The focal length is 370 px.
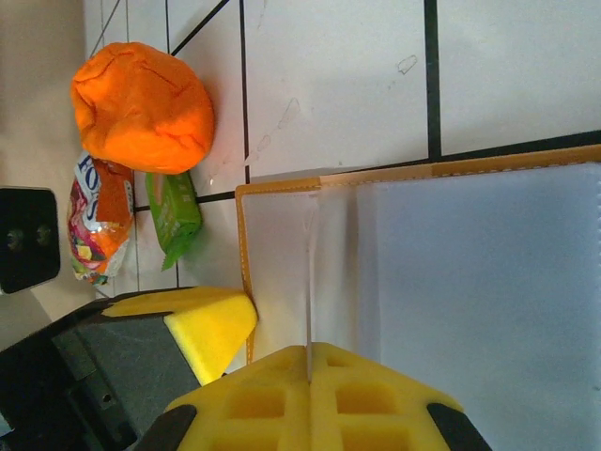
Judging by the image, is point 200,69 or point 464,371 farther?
point 200,69

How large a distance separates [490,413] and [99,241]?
0.305 m

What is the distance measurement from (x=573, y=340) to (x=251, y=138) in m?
0.143

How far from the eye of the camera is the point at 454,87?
0.096m

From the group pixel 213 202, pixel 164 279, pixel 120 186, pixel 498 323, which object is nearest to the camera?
pixel 498 323

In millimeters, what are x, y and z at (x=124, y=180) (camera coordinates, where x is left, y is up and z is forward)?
(152, 42, 318)

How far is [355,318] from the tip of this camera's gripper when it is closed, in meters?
0.037

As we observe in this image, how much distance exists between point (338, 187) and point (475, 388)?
7.3 cm

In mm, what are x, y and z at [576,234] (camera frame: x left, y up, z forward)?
(-56, -1, 75)

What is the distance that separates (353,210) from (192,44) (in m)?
0.167

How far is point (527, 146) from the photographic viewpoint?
8.3 cm

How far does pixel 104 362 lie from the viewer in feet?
0.466

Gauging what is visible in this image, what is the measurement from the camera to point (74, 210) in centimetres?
34.5

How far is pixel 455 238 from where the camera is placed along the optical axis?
9.5 cm

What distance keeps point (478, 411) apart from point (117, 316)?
0.132 meters

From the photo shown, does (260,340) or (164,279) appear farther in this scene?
(164,279)

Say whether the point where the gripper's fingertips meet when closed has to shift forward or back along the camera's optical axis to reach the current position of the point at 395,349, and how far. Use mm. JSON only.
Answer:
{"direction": "forward", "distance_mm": 18}

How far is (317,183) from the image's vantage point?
138 millimetres

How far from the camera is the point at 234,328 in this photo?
15.9cm

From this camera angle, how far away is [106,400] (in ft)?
0.487

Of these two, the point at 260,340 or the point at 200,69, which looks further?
the point at 200,69

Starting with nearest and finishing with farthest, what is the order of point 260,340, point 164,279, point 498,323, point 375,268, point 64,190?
point 498,323 → point 375,268 → point 260,340 → point 164,279 → point 64,190

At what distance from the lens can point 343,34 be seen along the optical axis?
0.126m

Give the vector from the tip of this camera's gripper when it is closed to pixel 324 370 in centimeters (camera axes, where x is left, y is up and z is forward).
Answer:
(-0.3, 0.6, -1.8)

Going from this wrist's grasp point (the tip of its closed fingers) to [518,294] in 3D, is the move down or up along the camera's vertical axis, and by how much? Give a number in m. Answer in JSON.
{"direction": "up", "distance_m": 0.020}

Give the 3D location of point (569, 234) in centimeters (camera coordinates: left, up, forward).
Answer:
(-5.5, -0.1, 7.6)

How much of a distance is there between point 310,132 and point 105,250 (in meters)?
0.246
